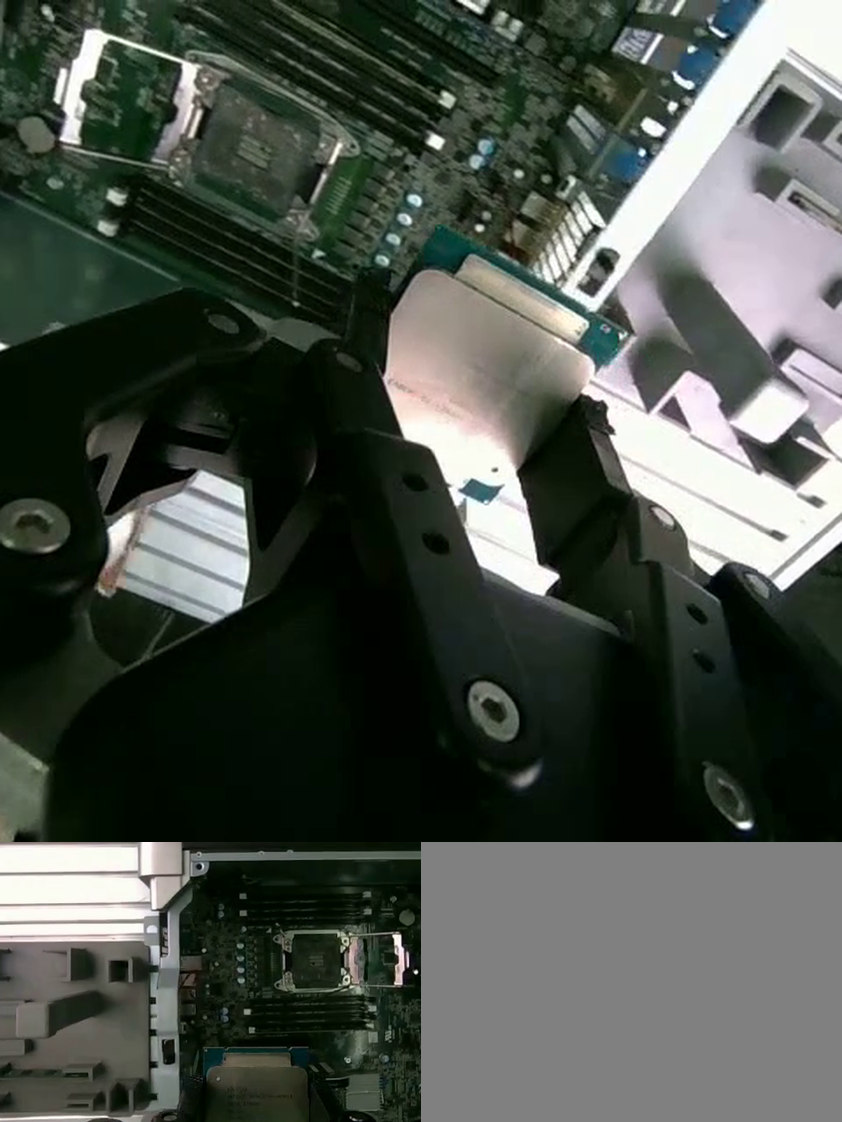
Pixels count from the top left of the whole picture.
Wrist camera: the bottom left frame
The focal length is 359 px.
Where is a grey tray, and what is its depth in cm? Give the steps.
Position in the image: (129, 1010)
Edge pixels: (55, 942), (55, 1111)
Apparent span = 1111 - 942 = 169 px
Real span ≈ 20.6 cm
Depth = focal length × real span / apparent span = 359 × 20.6 / 169 = 43.8 cm
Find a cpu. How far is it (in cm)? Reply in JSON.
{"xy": [256, 1111], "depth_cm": 14.7}
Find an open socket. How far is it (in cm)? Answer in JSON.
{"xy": [313, 961], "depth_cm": 43.2}
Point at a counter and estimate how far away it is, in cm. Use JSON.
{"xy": [48, 865], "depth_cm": 44.8}
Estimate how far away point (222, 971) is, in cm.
43.0
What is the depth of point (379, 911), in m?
0.440
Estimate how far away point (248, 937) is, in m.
0.432
